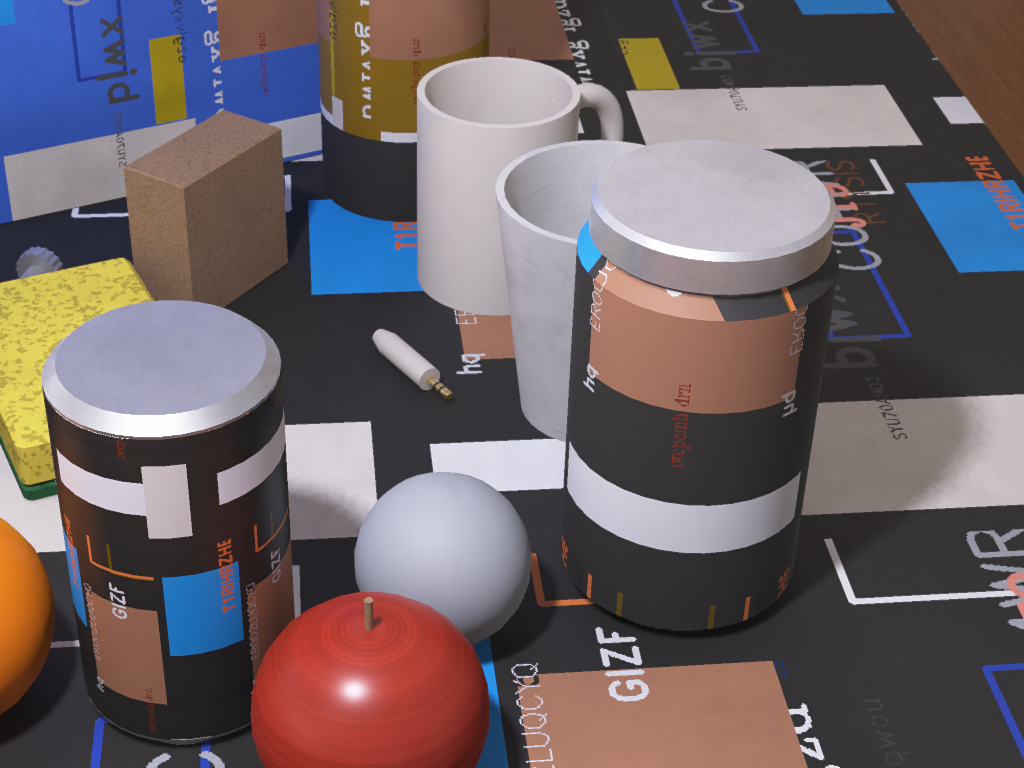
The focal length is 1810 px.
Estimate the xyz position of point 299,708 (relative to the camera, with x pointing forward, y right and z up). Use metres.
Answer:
(0.491, -0.058, -0.088)

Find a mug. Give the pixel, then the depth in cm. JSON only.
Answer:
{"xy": [477, 162], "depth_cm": 71.4}

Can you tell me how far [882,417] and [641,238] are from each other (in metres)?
0.217

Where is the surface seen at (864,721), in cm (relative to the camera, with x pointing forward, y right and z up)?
(56.6, 11.0, -10.5)

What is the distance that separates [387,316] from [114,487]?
0.891ft

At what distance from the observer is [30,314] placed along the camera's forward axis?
2.285 ft

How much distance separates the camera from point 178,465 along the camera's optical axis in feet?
1.597

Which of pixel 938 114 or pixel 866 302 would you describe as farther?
pixel 938 114

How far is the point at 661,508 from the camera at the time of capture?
1.846 feet

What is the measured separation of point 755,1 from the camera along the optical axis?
40.85 inches

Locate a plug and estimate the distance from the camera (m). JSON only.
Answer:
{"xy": [409, 362], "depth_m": 0.708}

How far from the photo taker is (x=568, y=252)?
622 mm

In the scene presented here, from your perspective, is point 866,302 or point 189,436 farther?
point 866,302

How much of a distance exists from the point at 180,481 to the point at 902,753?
0.236 m

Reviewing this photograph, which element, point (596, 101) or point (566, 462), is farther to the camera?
point (596, 101)

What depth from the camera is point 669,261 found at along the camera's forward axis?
51.8 centimetres

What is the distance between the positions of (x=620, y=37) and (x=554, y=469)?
1.291 feet

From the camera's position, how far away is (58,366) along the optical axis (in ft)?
1.636

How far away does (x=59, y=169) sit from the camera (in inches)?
31.63
